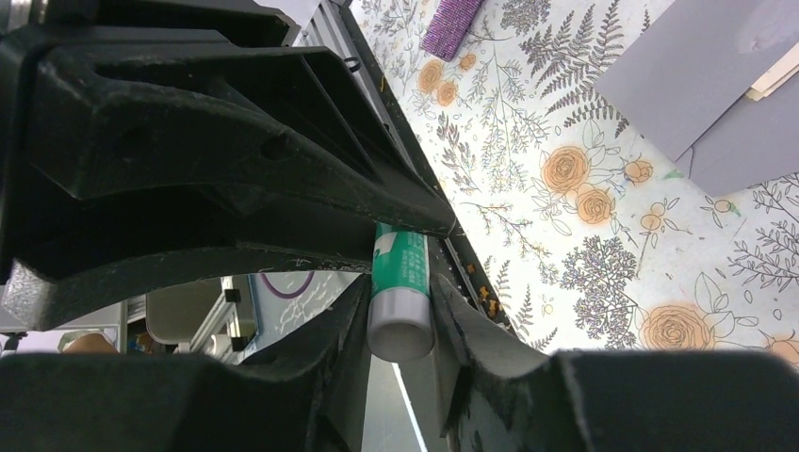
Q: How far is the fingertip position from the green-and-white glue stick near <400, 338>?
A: 35 millimetres
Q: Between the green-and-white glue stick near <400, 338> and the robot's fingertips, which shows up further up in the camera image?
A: the robot's fingertips
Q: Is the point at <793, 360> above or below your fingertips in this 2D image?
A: below
